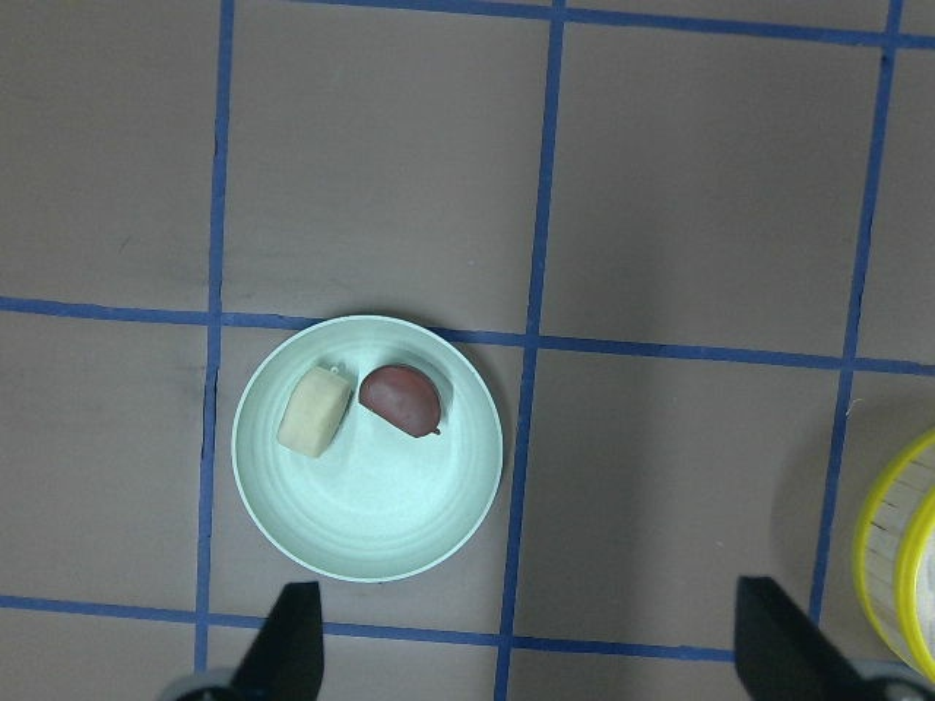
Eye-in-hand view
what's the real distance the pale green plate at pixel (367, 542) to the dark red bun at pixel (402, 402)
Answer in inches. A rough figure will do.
5in
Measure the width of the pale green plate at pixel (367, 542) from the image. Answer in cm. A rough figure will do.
20cm
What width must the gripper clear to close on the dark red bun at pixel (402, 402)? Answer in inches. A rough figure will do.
2in
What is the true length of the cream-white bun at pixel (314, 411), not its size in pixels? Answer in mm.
66mm
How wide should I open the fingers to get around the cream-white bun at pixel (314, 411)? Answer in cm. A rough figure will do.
4cm
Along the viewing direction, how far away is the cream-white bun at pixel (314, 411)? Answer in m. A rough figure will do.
0.48m
